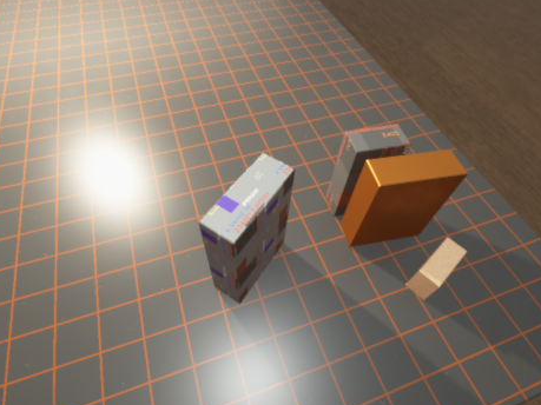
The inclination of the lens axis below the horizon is 55°.
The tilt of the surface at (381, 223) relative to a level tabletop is 90°.
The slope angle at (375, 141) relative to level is 1°.
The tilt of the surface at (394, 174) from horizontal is 0°.
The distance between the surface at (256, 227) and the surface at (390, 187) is 11.8 centimeters.
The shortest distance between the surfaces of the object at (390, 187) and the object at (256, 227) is 6.7 centimeters.
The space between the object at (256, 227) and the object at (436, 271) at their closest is 12.8 centimeters.
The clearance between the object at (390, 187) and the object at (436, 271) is 2.3 centimeters.
